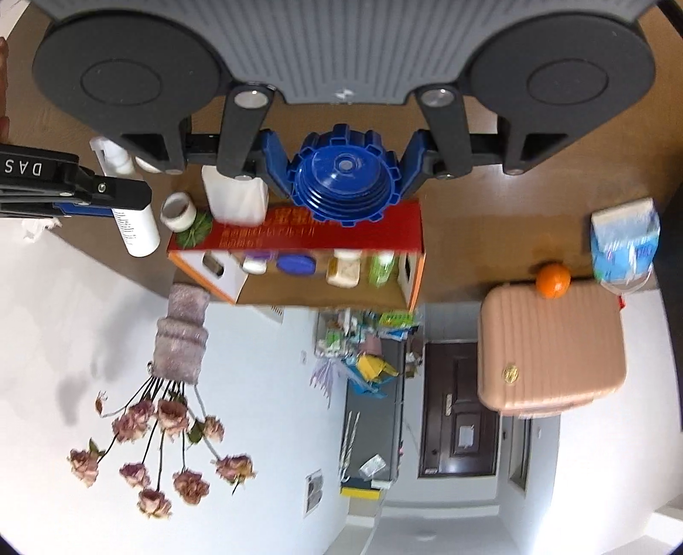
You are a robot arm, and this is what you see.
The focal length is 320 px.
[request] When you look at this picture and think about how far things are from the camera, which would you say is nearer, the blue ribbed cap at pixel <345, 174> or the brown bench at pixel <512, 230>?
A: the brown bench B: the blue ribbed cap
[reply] B
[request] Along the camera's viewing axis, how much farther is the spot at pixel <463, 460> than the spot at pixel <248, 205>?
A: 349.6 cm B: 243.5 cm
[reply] A
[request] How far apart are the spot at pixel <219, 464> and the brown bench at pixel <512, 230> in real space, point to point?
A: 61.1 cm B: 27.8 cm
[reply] A
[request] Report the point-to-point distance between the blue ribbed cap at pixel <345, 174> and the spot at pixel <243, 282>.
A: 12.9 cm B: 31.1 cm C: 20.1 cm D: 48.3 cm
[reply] D
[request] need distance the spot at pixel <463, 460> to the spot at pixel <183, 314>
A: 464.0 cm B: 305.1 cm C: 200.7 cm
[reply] A
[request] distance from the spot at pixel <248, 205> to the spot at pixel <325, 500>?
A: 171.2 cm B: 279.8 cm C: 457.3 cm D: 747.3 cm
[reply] B
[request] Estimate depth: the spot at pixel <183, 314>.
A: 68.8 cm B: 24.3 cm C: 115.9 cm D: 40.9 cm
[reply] A
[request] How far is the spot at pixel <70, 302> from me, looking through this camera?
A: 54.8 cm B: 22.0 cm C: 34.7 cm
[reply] A
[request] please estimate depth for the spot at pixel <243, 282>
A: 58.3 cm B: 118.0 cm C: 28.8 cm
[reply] A
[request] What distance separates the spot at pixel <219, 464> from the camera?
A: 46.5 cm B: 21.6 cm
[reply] A
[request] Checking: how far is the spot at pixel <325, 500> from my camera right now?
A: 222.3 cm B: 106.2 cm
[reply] A
